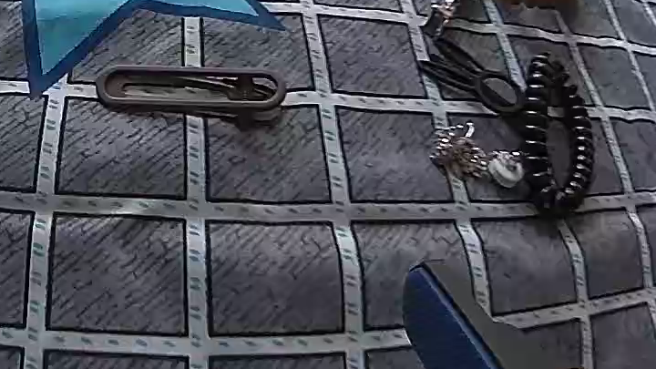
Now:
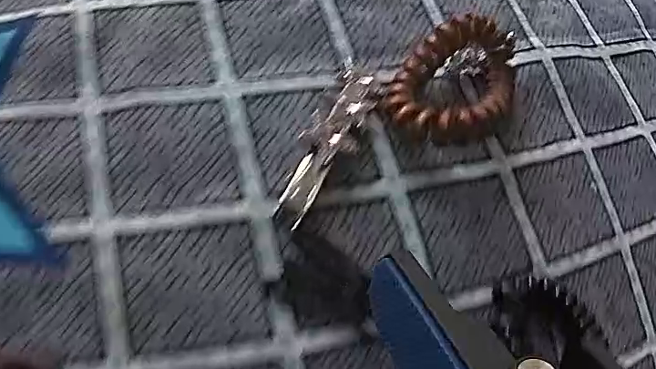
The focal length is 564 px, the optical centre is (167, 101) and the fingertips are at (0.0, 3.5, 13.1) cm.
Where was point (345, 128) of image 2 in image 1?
out of view
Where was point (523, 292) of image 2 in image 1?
[588, 117]
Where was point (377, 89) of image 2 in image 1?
out of view
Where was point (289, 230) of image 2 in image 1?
[433, 37]
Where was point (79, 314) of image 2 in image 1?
[294, 59]
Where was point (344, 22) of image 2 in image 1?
out of view
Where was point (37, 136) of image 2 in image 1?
out of view
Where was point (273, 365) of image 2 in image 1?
[429, 115]
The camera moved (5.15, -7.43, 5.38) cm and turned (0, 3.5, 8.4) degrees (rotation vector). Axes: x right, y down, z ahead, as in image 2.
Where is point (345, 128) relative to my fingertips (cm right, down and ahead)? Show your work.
In image 1: out of view, so can't triangulate
Estimated depth ≈ 16.0 cm
Right of the camera ≈ 5.3 cm
Down from the camera ≈ 0.8 cm
From the fingertips = (right, down, depth) - fingertips = (5.3, 0.8, 16.0) - (0.0, 3.5, 13.1) = (5.3, -2.7, 2.9) cm
Between the fingers? no
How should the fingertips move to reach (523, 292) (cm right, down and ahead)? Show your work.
In image 1: (588, 117)
Lens distortion: too large to triangulate
Estimated depth ≈ 13.5 cm
Right of the camera ≈ 10.5 cm
Down from the camera ≈ 5.6 cm
From the fingertips = (right, down, depth) - fingertips = (10.5, 5.6, 13.5) - (0.0, 3.5, 13.1) = (10.5, 2.1, 0.4) cm
Between the fingers? no
